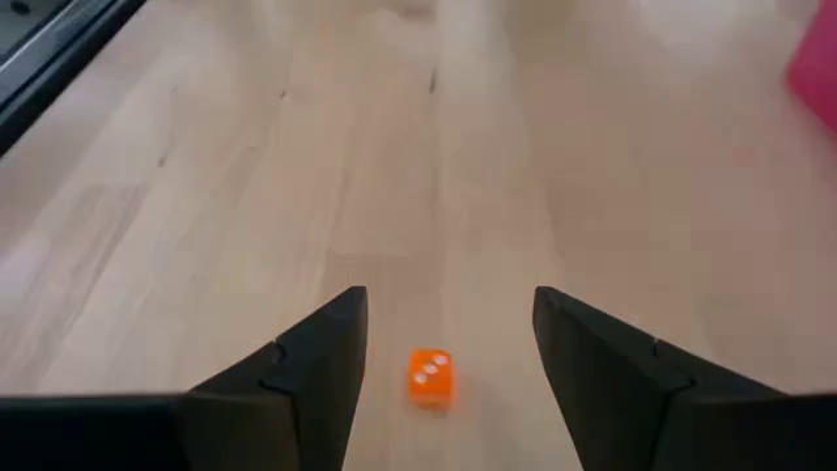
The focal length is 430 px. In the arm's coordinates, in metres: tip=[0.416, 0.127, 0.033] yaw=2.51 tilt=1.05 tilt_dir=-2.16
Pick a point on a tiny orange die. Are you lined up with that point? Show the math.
Tiny orange die: pixel (430, 374)
Where the gripper would land if lowered vertically: (456, 367)
Offset right in the picture ≈ -0.008 m
Offset up in the picture ≈ -0.002 m
Picture right, in the arm's axes = (cos(yaw), sin(yaw)) = (cos(2.51), sin(2.51)) = (-0.807, 0.590)
Picture up, in the arm's axes = (-sin(yaw), cos(yaw)) = (-0.590, -0.807)
Move = offset right · picture right + offset up · picture up = -0.008 · (-0.807, 0.590) + (-0.002) · (-0.590, -0.807) = (0.008, -0.003) m
New position = tip + move = (0.416, 0.127) + (0.008, -0.003) = (0.424, 0.124) m
Distance to move = √(0.008² + (-0.003)²) = 0.009 m
Lined up (within 0.02 m)? 0.009 < 0.02, so yes
